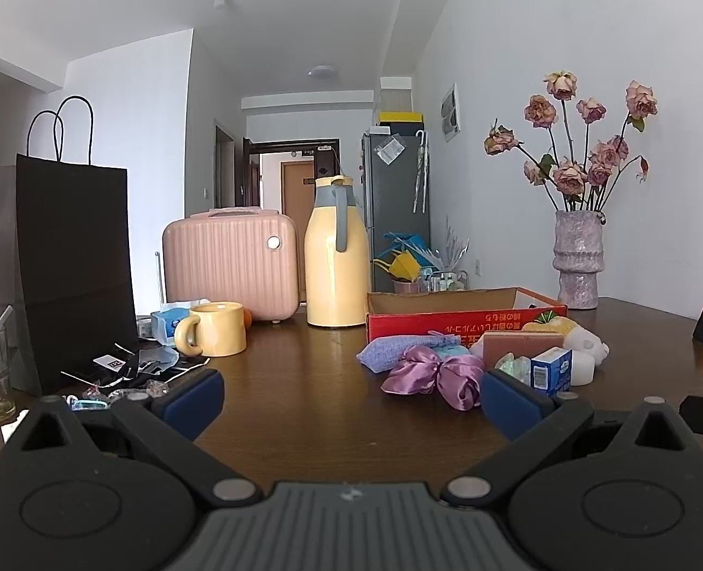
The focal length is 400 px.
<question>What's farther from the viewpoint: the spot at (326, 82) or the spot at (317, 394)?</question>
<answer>spot at (326, 82)</answer>
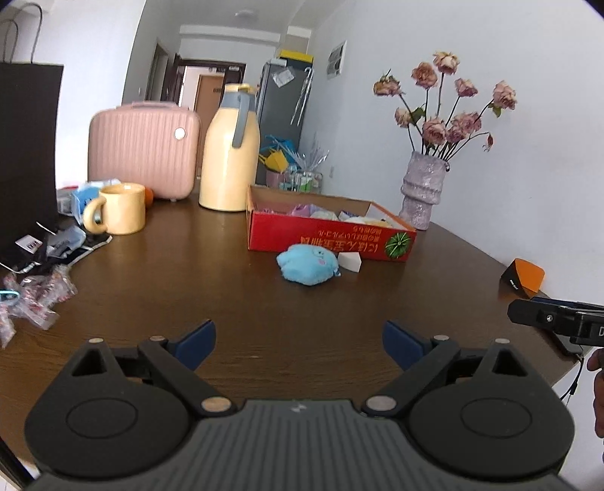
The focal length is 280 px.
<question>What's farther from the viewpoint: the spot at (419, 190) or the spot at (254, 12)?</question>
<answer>spot at (254, 12)</answer>
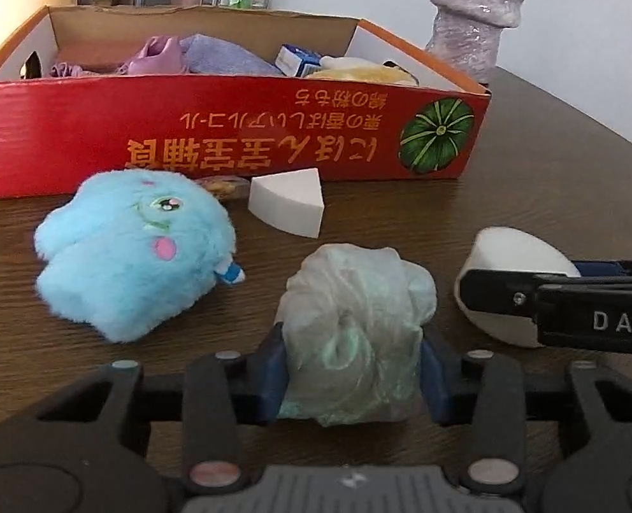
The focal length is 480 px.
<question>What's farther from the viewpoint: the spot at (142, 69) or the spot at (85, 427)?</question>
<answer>spot at (142, 69)</answer>
